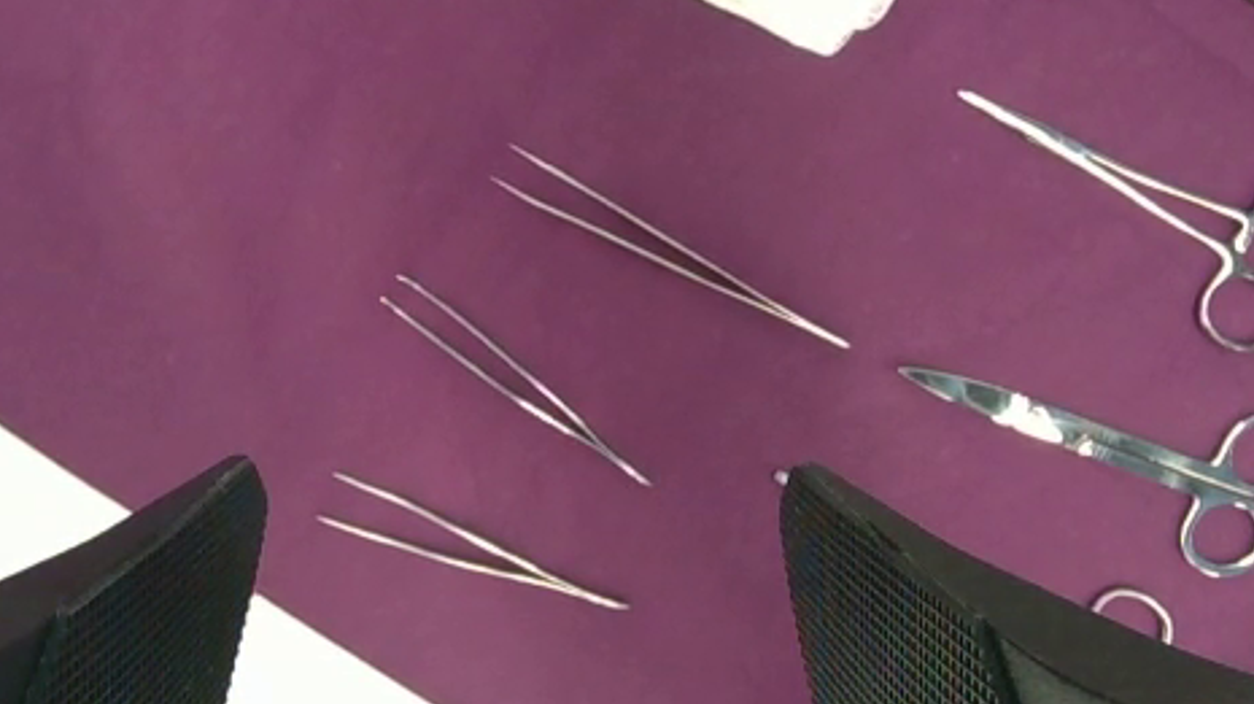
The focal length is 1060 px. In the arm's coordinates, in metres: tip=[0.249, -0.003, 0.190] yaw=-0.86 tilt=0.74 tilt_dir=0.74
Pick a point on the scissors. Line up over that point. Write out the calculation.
Scissors: at (1206, 484)
Where the gripper would land: (539, 340)
Error right in the picture ≈ 0.213 m
Error up in the picture ≈ -0.045 m
Picture right, in the arm's axes = (cos(yaw), sin(yaw)) = (cos(-0.86), sin(-0.86)) = (0.652, -0.758)
Picture up, in the arm's axes = (-sin(yaw), cos(yaw)) = (0.758, 0.652)
Move = error right × picture right + error up × picture up = 0.213 × (0.652, -0.758) + (-0.045) × (0.758, 0.652) = (0.105, -0.191) m
Target = tip + move = (0.249, -0.003) + (0.105, -0.191) = (0.354, -0.194) m
Distance to move = √(0.105² + (-0.191)²) = 0.218 m
Lined up already (within 0.02 m)? 0.218 ≥ 0.02, so no
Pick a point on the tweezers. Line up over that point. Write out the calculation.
Tweezers: at (529, 573)
Where the gripper would land: (539, 340)
Error right in the picture ≈ -0.003 m
Error up in the picture ≈ -0.075 m
Picture right, in the arm's axes = (cos(yaw), sin(yaw)) = (cos(-0.86), sin(-0.86)) = (0.652, -0.758)
Picture up, in the arm's axes = (-sin(yaw), cos(yaw)) = (0.758, 0.652)
Move = error right × picture right + error up × picture up = -0.003 × (0.652, -0.758) + (-0.075) × (0.758, 0.652) = (-0.059, -0.047) m
Target = tip + move = (0.249, -0.003) + (-0.059, -0.047) = (0.190, -0.050) m
Distance to move = √((-0.059)² + (-0.047)²) = 0.075 m
Lined up already (within 0.02 m)? 0.075 ≥ 0.02, so no
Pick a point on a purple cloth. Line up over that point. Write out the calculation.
Purple cloth: at (93, 39)
Where the gripper would land: (539, 340)
Error right in the picture ≈ -0.134 m
Error up in the picture ≈ 0.090 m
Picture right, in the arm's axes = (cos(yaw), sin(yaw)) = (cos(-0.86), sin(-0.86)) = (0.652, -0.758)
Picture up, in the arm's axes = (-sin(yaw), cos(yaw)) = (0.758, 0.652)
Move = error right × picture right + error up × picture up = -0.134 × (0.652, -0.758) + 0.090 × (0.758, 0.652) = (-0.019, 0.160) m
Target = tip + move = (0.249, -0.003) + (-0.019, 0.160) = (0.230, 0.157) m
Distance to move = √((-0.019)² + 0.160²) = 0.161 m
Lined up already (within 0.02 m)? 0.161 ≥ 0.02, so no
